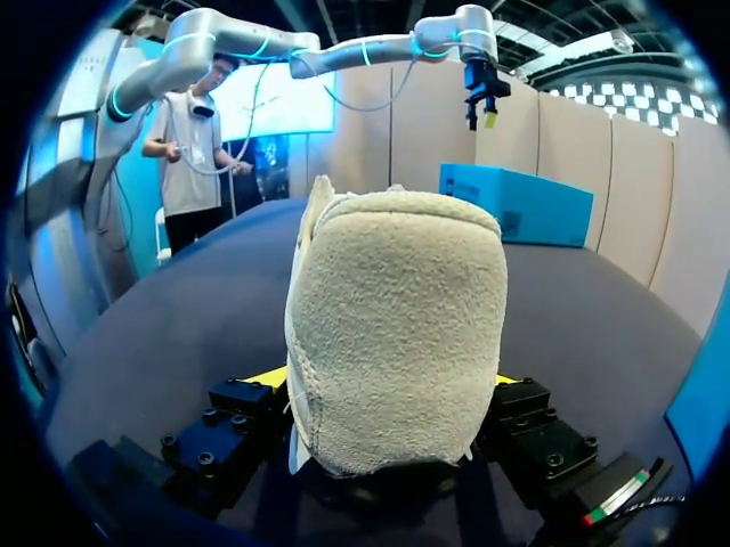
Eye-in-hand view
ok so the point at <430, 170> and the point at <557, 239>, which one is further away from the camera in this shot
Use a full sentence. -> From the camera's viewpoint, the farther of the point at <430, 170> and the point at <557, 239> is the point at <430, 170>.
ok so the point at <294, 100> and the point at <248, 405>, which one is further away from the camera in this shot
Use a full sentence. -> From the camera's viewpoint, the farther of the point at <294, 100> and the point at <248, 405> is the point at <294, 100>.
ok so the point at <459, 104> and the point at <204, 325>, which one is further away from the camera in this shot
Use a full sentence. -> From the camera's viewpoint, the farther of the point at <459, 104> and the point at <204, 325> is the point at <459, 104>.
How far apart are the point at <294, 100> and the point at <430, 170> in real space, point to point? Use a full sentence. -> The direct distance between the point at <294, 100> and the point at <430, 170> works out to 1223mm.
Quick sanity check: the point at <483, 168> more than 170mm out from the camera? Answer yes or no. -> Yes
